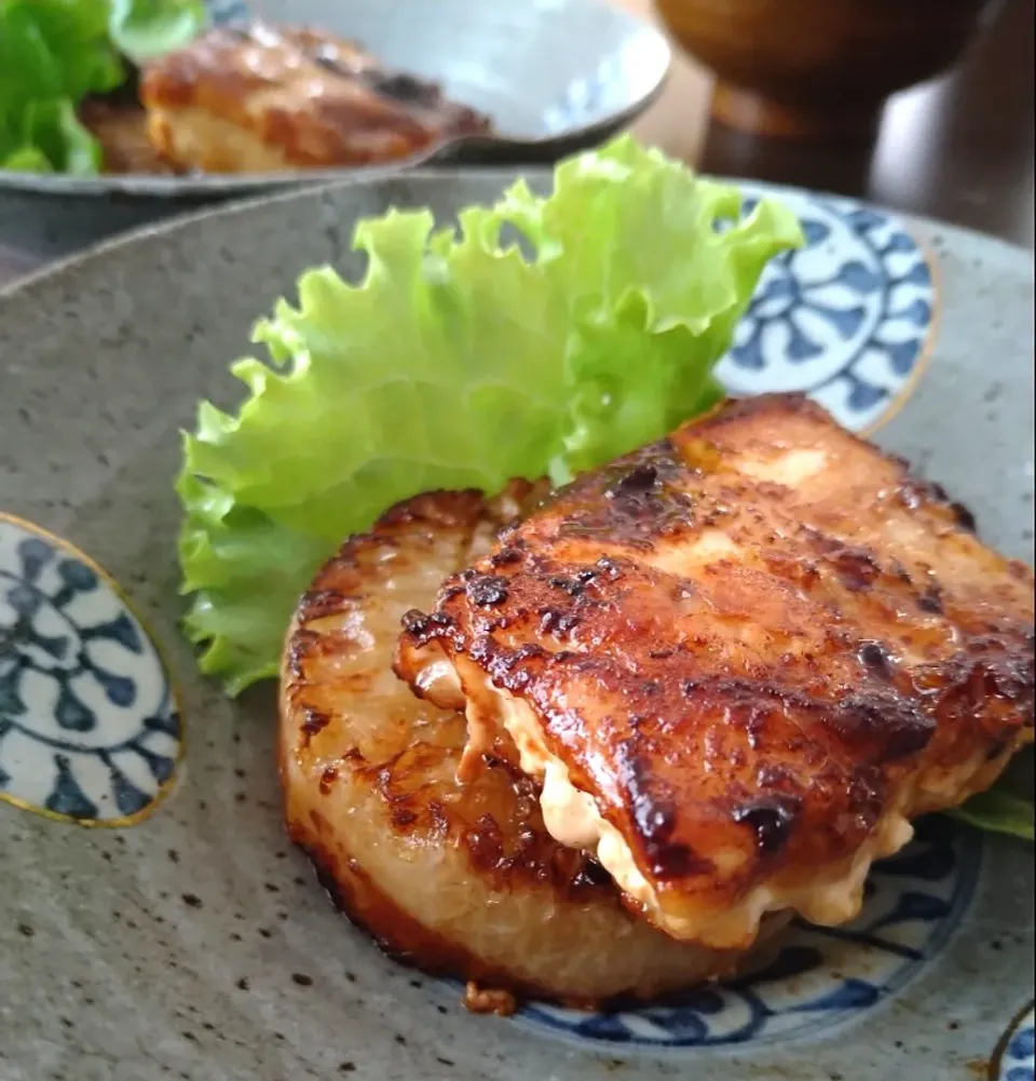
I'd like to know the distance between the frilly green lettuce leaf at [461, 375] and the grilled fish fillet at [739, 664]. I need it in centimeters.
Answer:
9.0
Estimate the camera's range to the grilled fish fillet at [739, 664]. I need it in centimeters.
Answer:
24.1
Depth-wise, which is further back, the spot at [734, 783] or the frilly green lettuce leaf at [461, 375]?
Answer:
frilly green lettuce leaf at [461, 375]
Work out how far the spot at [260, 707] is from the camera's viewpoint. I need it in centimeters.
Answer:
29.2
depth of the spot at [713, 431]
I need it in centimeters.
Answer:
29.4
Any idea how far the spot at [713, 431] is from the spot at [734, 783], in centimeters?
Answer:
8.1
